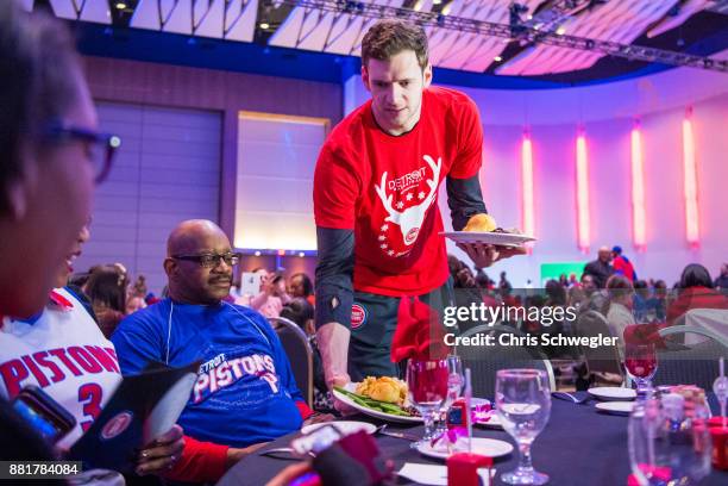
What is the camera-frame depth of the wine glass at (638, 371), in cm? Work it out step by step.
Edge pixels: (640, 344), (640, 399)
Physical size across the line of sight ~ 14.3 cm
Apparent size = 399 - 344 = 55 px
Focal length ~ 630 px
Depth = focal length * physical size / apparent size = 630 * 14.3 / 55 = 163.8 cm
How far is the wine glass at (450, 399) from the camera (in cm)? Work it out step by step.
Edge pixels: (454, 354), (441, 435)
Physical size across the line of sight ~ 16.9 cm
Apparent size = sqrt((454 - 441)**2 + (435 - 354)**2) = 82 px
Depth = focal length * physical size / apparent size = 630 * 16.9 / 82 = 129.8 cm
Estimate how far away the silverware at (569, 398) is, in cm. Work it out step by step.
Edge pixels: (552, 396), (591, 399)
Physical size across the line of sight ~ 11.1 cm
Apparent size = sqrt((591 - 552)**2 + (399 - 396)**2) = 39 px
Depth = focal length * physical size / apparent size = 630 * 11.1 / 39 = 179.3 cm
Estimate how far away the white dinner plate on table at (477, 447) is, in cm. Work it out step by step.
Edge pixels: (415, 448), (513, 447)
Physical size across the line of sight ~ 17.9 cm
Apparent size = sqrt((513 - 415)**2 + (448 - 447)**2) = 98 px
Depth = focal length * physical size / apparent size = 630 * 17.9 / 98 = 115.1 cm
